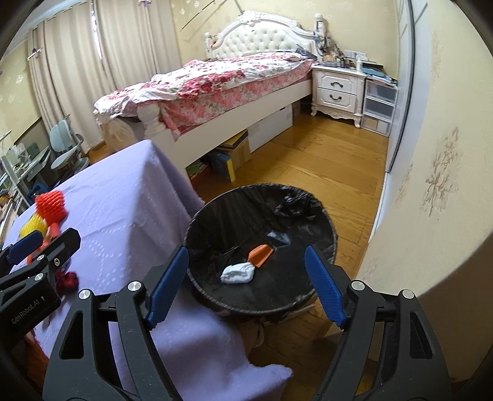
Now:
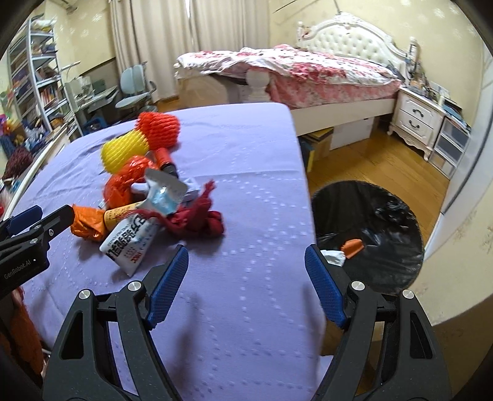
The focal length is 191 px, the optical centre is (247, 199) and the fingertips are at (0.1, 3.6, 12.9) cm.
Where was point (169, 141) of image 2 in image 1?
[59, 214]
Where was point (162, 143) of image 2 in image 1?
[54, 218]
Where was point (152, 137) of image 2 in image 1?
[46, 215]
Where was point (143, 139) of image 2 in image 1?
[41, 219]
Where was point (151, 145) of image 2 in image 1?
[48, 222]
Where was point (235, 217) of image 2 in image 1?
[84, 272]
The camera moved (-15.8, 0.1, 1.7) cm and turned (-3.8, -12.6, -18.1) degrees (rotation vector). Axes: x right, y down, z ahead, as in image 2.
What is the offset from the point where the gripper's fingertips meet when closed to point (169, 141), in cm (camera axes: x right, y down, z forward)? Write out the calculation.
In image 1: (59, 214)
Lens distortion: too large to triangulate
Depth by eye ≈ 26.4 cm
Right of the camera ≈ -11.9 cm
Down from the camera ≈ -8.9 cm
From the fingertips = (right, down, depth) - fingertips = (-11.9, -8.9, 26.4) - (0.1, 3.6, 12.9) = (-12.0, -12.5, 13.5) cm
Between the fingers? no
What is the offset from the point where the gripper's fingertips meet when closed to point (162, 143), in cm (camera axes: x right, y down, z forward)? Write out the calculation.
In image 1: (54, 218)
Lens distortion: too large to triangulate
Depth by eye ≈ 26.0 cm
Right of the camera ≈ -12.9 cm
Down from the camera ≈ -8.5 cm
From the fingertips = (right, down, depth) - fingertips = (-12.9, -8.5, 26.0) - (0.1, 3.6, 12.9) = (-13.0, -12.1, 13.1) cm
Between the fingers? no
